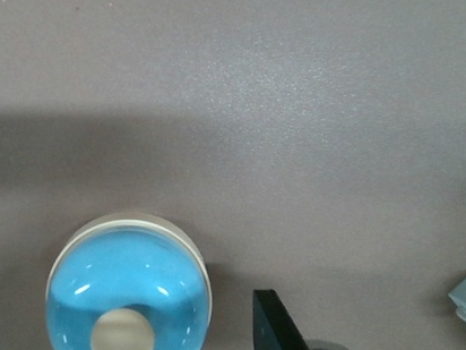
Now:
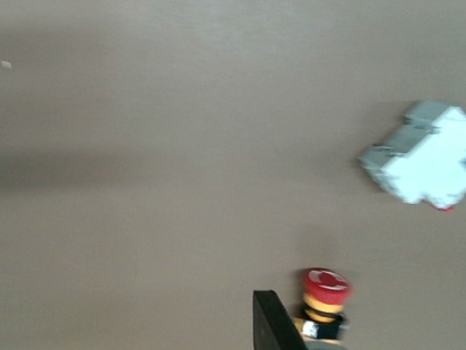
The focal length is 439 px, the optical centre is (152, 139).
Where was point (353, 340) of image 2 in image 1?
out of view
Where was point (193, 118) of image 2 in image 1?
[84, 191]
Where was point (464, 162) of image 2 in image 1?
out of view
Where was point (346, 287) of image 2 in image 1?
out of view
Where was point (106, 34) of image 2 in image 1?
out of view
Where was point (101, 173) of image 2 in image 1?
out of view
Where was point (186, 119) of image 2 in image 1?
[67, 192]
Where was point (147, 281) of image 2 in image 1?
out of view
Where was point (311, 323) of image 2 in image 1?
out of view
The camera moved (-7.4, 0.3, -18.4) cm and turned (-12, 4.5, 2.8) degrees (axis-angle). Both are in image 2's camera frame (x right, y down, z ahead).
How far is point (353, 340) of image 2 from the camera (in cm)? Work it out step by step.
Match in image 1: out of view, so can't triangulate
Depth by eye: about 42.3 cm
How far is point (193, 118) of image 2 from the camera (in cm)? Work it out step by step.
Match in image 1: (84, 191)
Lens distortion: small
With the camera's turn undone = (84, 191) rotated by (12, -4.5, -2.8) degrees = (49, 103)
Parallax in x = 49 - 193 = -144 px
Pixels from centre = 49 - 152 = -103 px
Depth = (focal length * move right - pixels from centre * move ahead) / parallax = (439 * (-7.4) - (-103) * (-18.4)) / (-144) = (-3248.6 - 1895.2) / (-144) = -5143.8 / (-144) = 35.7 cm
